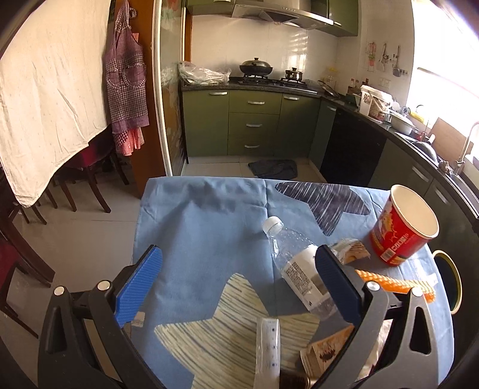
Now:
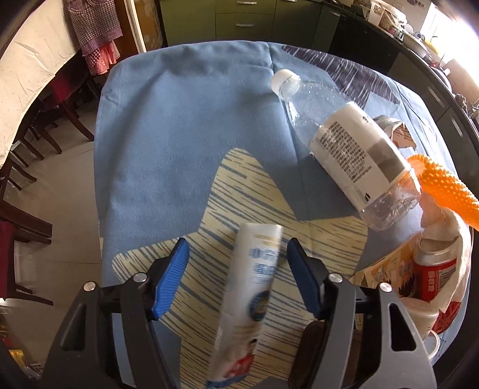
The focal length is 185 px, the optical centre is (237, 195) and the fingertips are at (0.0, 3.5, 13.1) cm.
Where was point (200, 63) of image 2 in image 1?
[216, 200]
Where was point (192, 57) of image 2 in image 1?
[210, 193]
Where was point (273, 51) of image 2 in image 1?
[268, 191]
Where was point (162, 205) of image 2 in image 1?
[191, 301]
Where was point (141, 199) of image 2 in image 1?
[177, 295]
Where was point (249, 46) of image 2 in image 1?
[251, 187]
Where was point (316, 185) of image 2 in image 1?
[284, 296]
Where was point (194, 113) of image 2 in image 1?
[211, 243]
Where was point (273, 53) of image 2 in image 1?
[268, 193]
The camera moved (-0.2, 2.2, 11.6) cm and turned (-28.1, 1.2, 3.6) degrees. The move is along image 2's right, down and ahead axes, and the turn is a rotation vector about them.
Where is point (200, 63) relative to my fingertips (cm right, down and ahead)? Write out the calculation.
Match in image 1: (216, 200)
Lens distortion: too large to triangulate
Estimated depth ~ 19.6 cm
Right of the camera ~ -5.0 cm
Down from the camera ~ -17.7 cm
From the fingertips = (right, down, depth) - fingertips = (-5.0, -17.7, 19.6) - (0.0, 3.5, 13.1) = (-5.0, -21.2, 6.5) cm
Between the fingers? no
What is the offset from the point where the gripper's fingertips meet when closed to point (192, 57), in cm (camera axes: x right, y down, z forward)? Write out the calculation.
Match in image 1: (210, 193)
Lens distortion: too large to triangulate
Estimated depth ~ 19.5 cm
Right of the camera ~ -6.3 cm
Down from the camera ~ -19.0 cm
From the fingertips = (right, down, depth) - fingertips = (-6.3, -19.0, 19.5) - (0.0, 3.5, 13.1) = (-6.3, -22.5, 6.4) cm
Between the fingers? no
